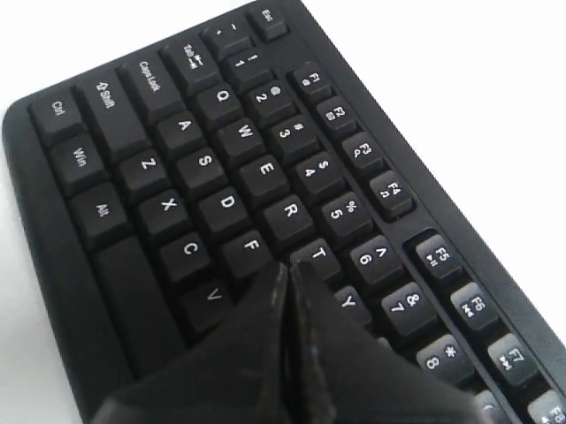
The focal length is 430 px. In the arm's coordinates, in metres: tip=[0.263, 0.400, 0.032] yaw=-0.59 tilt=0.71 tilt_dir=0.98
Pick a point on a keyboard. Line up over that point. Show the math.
Keyboard: at (223, 150)
Going straight down, the gripper lands at: (285, 322)
Offset right in the image ~ -0.024 m
Offset up in the image ~ 0.063 m
Image right, in the arm's axes = (cos(yaw), sin(yaw)) = (cos(-0.59), sin(-0.59)) = (0.831, -0.556)
Image up, in the arm's axes = (-sin(yaw), cos(yaw)) = (0.556, 0.831)
Move = offset right * image right + offset up * image up = -0.024 * (0.831, -0.556) + 0.063 * (0.556, 0.831) = (0.015, 0.066) m
Goal = tip + move = (0.263, 0.400) + (0.015, 0.066) = (0.278, 0.466) m
Length of the move = sqrt(0.015**2 + 0.066**2) = 0.068 m
Already lined up (within 0.02 m)? 0.068 >= 0.02, so no
